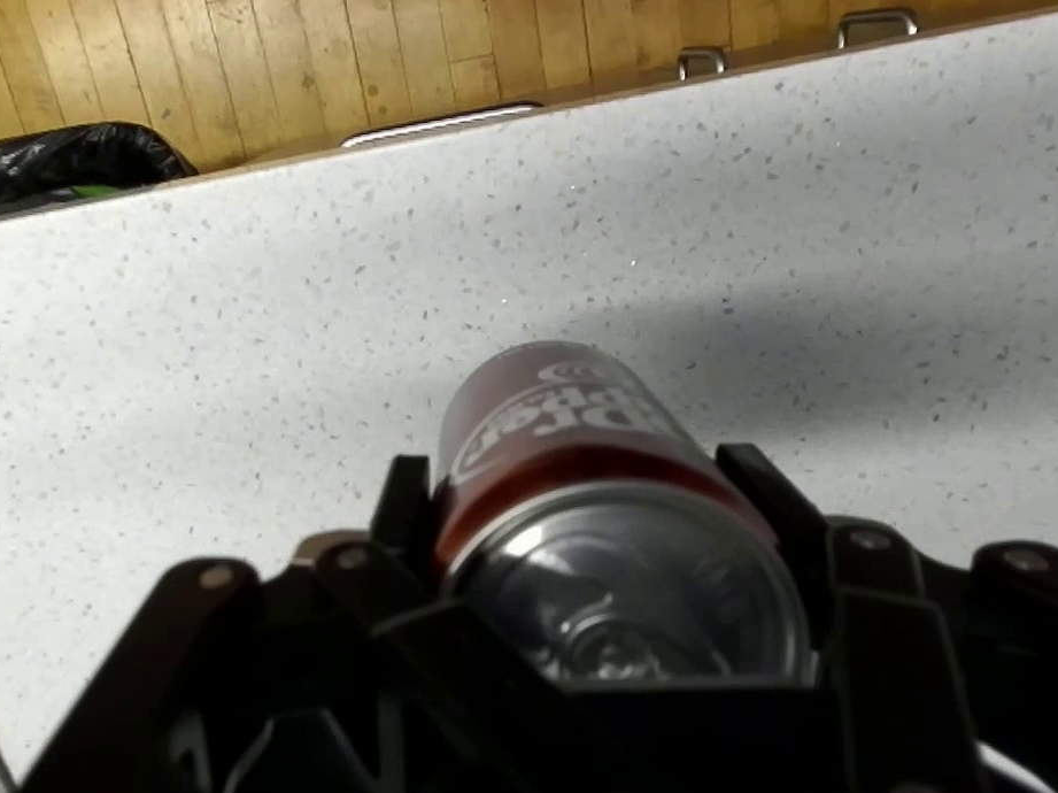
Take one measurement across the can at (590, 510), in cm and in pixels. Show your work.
Physical size ~ 4.6 cm
Edge pixels: (440, 510), (757, 510)
Apparent size = 757 - 440 = 317 px
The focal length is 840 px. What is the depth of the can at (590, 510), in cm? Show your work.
Depth = focal length * physical size / apparent size = 840 * 4.6 / 317 = 12.2 cm
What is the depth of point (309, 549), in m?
0.128
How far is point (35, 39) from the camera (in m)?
1.065
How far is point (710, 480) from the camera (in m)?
0.122
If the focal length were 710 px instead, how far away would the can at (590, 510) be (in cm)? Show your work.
Depth = focal length * physical size / apparent size = 710 * 4.6 / 317 = 10.3 cm
